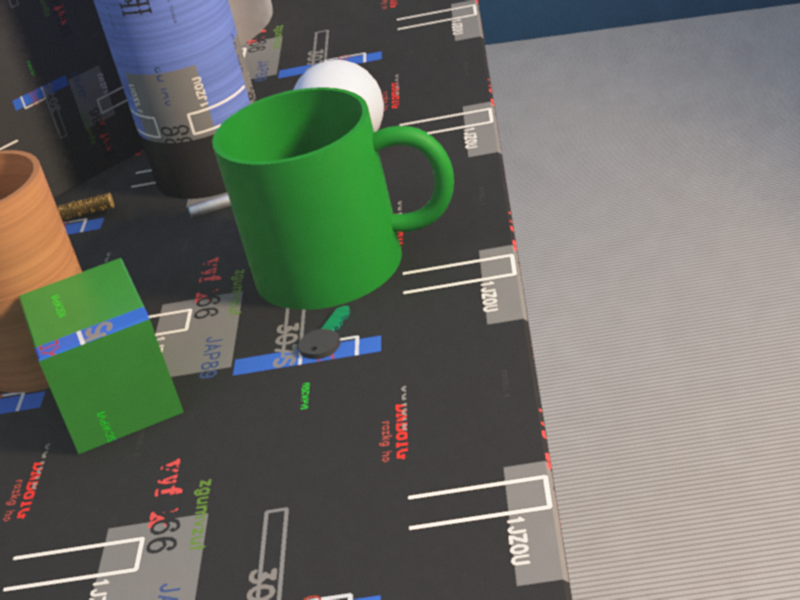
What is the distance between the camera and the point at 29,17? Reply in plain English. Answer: Maybe 82.4 cm.
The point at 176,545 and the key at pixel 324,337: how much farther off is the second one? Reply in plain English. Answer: Around 10.1 cm, I think.
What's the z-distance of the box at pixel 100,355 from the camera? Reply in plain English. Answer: Roughly 62.2 cm from the viewpoint.
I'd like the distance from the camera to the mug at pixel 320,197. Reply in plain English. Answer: 67.1 cm, roughly.
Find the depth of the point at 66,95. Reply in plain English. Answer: About 85.8 cm.
